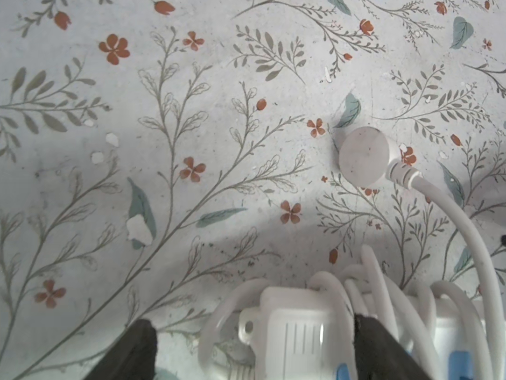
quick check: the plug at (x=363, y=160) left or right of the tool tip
Right.
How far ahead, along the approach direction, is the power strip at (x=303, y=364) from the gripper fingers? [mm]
16 millimeters.
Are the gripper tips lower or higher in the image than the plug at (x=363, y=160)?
Lower.
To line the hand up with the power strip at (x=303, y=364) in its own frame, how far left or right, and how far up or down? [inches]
Right: 0.6 inches, down: 1.6 inches.
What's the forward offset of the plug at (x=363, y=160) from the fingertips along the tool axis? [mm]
106 millimeters.
